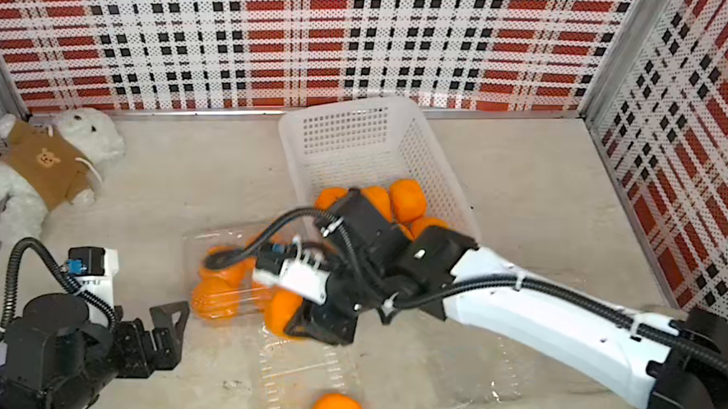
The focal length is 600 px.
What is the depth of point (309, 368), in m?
0.895
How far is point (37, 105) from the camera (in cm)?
126.5
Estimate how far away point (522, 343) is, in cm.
53.2
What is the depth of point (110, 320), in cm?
61.5
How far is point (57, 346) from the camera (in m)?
0.516
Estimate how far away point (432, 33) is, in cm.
115.1
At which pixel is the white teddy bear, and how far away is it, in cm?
(40, 167), 105.2 cm
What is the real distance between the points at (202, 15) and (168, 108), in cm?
25.7
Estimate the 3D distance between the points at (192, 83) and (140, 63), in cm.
11.2
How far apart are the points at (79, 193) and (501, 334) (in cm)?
76.7
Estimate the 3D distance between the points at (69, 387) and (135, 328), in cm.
8.6
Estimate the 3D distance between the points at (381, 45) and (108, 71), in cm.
54.5
